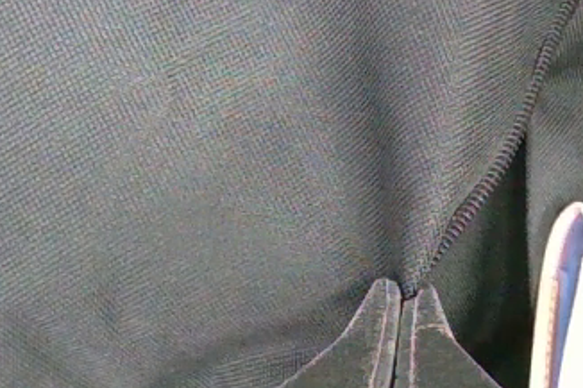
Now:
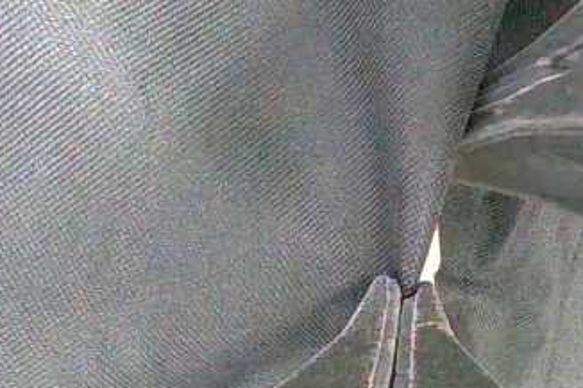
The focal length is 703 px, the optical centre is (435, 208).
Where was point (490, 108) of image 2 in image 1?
moved
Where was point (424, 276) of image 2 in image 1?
moved
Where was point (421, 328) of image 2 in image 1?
on the gripper
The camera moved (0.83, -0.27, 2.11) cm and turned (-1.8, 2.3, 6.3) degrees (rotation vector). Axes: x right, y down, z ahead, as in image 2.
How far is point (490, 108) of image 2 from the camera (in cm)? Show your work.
Match in image 1: it moved, so can't triangulate
Depth ≈ 14.2 cm
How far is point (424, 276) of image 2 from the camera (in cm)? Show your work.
Match in image 1: it moved, so can't triangulate
Depth ≈ 15.8 cm
